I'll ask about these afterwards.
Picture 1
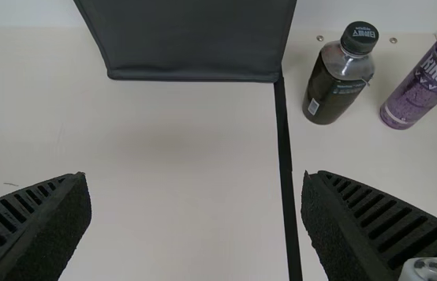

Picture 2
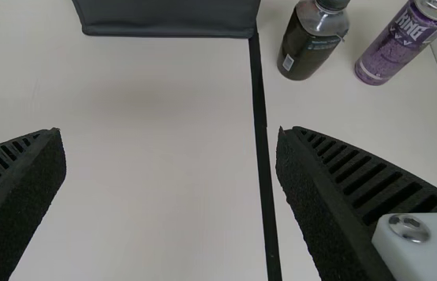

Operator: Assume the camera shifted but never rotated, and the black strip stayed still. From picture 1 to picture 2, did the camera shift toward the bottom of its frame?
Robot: Yes.
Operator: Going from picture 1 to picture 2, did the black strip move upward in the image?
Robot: Yes.
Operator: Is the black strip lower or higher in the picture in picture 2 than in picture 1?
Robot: Higher.
